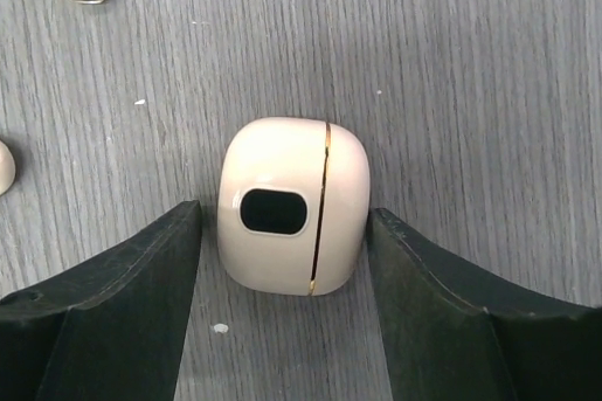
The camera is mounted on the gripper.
- How far is the cream charging case at x=295, y=174 from me, looking through this camera?
(a) 8.7 centimeters (b) 18.8 centimeters (c) 12.8 centimeters (d) 5.9 centimeters
- c
- Determine the physical width of the cream charging case at x=295, y=174.
(a) 2.9 centimeters (b) 6.5 centimeters (c) 4.4 centimeters
- c
